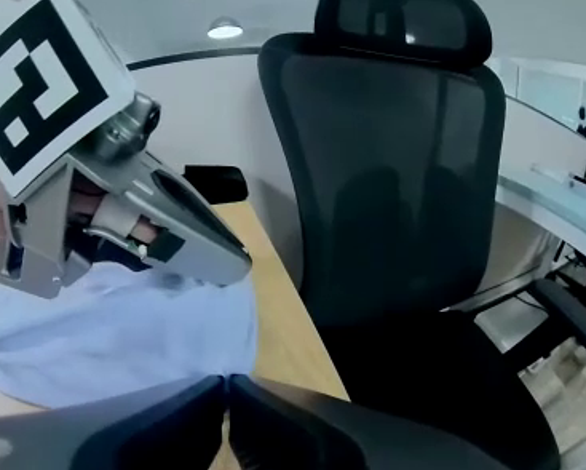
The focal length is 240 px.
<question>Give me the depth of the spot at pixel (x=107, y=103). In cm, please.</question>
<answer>6.9</answer>
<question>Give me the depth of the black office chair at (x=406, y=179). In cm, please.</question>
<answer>44.8</answer>
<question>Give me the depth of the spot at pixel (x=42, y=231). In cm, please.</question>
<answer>7.4</answer>
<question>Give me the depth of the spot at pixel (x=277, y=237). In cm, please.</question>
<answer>60.0</answer>
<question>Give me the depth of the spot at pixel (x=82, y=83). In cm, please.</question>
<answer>6.1</answer>
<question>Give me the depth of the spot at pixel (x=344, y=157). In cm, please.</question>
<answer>42.1</answer>
